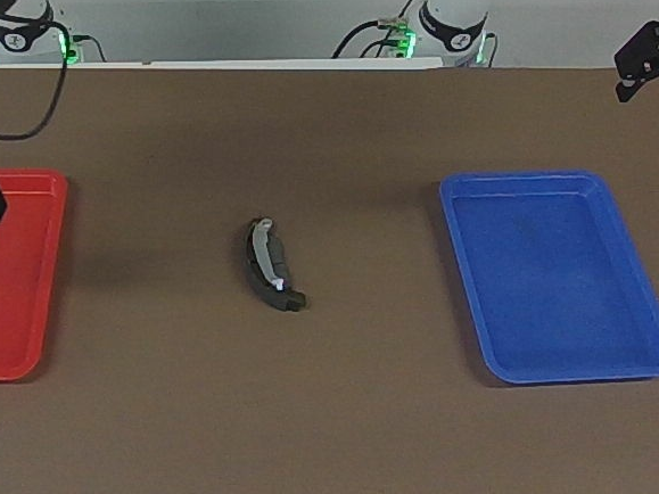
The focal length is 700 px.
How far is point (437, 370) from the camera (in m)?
0.928
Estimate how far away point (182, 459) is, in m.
0.856
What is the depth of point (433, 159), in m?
1.137
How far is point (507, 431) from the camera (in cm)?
88.2
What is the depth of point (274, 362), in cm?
92.8
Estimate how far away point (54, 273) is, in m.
0.988
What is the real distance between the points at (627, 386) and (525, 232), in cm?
25.1
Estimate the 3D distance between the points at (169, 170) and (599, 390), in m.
0.684
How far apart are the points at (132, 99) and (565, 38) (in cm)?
144.4
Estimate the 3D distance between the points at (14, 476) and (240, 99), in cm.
68.2
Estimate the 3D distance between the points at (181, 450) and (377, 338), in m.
0.300
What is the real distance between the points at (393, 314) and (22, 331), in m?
0.508
